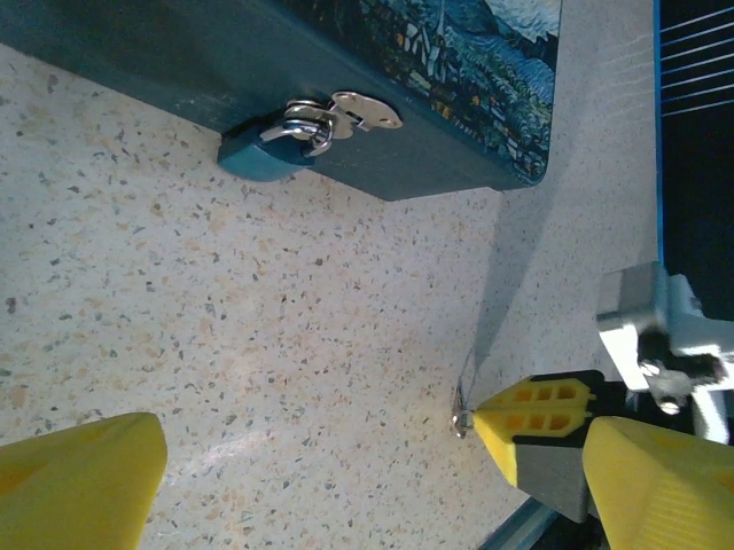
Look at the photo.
- How far apart, point to point, are the tin @ (149,57) and the padlock @ (266,151)? (in m) No need to be exact.
- 0.04 meters
- Which one's nearer, the tin @ (149,57) or the padlock @ (266,151)?
- the tin
- Give the depth of the spot at (449,370) relative to the camera. (in m) No need to be exact.
- 0.25 meters
- Estimate how far the spot at (619,127) lies from the spot at (76,158) in the physical scene. (in m) No need to be exact.
- 0.49 meters
